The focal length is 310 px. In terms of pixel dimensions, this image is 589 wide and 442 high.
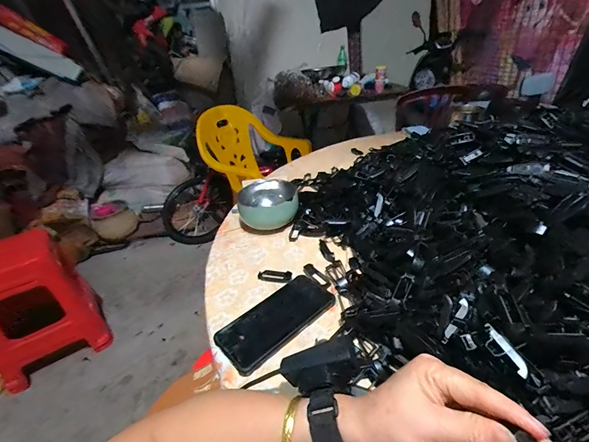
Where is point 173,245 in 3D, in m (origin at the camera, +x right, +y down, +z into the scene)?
(-0.786, 0.157, 2.038)

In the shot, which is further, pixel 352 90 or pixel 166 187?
pixel 166 187

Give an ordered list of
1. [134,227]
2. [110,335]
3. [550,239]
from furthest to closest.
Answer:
1. [134,227]
2. [110,335]
3. [550,239]

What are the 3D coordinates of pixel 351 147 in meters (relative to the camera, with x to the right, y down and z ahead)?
(0.176, -0.227, 0.964)

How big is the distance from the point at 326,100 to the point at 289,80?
12.31 inches

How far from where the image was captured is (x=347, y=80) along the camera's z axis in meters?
2.146

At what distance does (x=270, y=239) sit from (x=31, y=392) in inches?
51.86

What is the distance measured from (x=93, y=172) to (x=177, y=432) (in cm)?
219.3

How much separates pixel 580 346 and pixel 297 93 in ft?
6.508

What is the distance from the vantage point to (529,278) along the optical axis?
13.41 inches

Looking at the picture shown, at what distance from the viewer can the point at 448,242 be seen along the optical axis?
0.431m

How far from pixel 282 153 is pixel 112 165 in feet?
3.772

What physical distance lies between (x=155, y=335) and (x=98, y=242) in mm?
966

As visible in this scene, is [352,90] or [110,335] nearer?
[110,335]

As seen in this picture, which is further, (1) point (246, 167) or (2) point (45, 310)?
(1) point (246, 167)

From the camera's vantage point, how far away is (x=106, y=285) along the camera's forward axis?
166.6 centimetres

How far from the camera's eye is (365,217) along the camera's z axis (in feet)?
1.879

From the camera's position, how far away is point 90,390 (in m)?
1.204

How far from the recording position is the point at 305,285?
0.483m

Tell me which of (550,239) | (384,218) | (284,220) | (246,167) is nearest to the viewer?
(550,239)

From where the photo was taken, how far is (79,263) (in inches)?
75.32

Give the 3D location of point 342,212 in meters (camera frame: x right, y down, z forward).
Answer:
(0.093, -0.016, 0.613)

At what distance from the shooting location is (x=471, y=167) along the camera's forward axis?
0.494 meters
